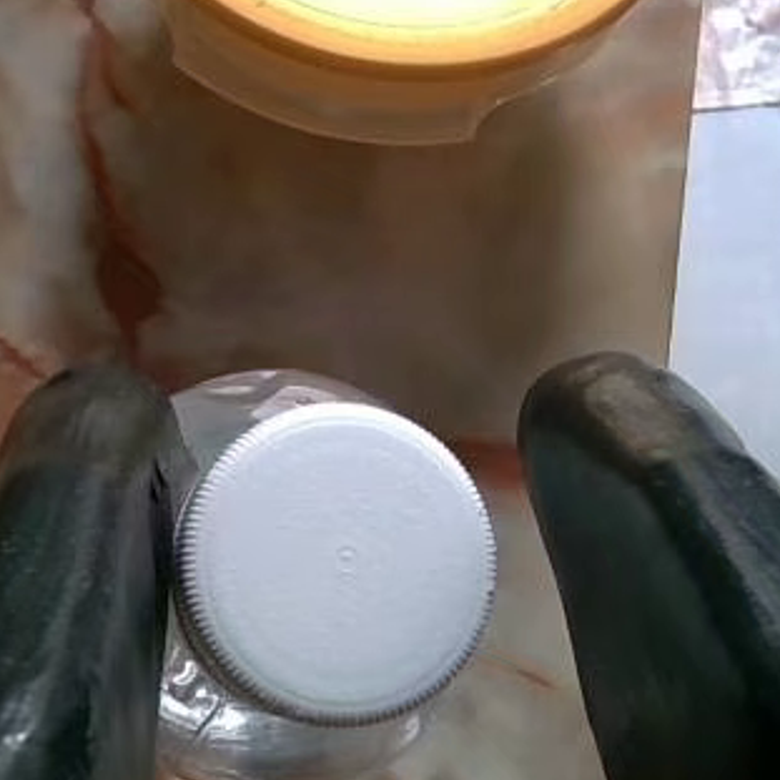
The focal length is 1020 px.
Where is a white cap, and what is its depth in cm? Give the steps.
Position in the image: (334, 537)
Endpoints: (337, 405), (337, 723)
Size in the image = 723 - 405 = 318 px
Real size ≈ 2.7 cm
Depth = focal length × real size / size in the image = 1020 × 2.7 / 318 = 8.7 cm
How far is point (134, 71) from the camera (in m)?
0.252
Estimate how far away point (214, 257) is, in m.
0.241
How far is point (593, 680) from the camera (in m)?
0.092
